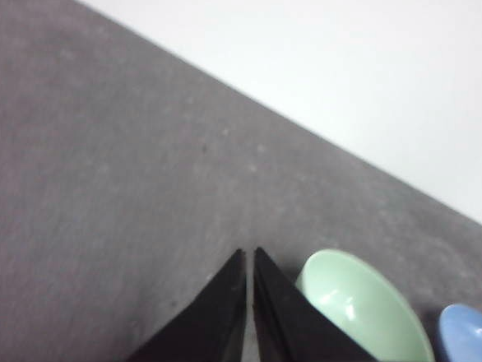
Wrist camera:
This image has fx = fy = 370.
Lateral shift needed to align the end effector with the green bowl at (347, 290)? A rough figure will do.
Just about 97 mm right.
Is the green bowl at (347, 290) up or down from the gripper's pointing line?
It's down.
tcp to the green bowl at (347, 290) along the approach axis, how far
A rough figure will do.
About 206 mm, forward only.
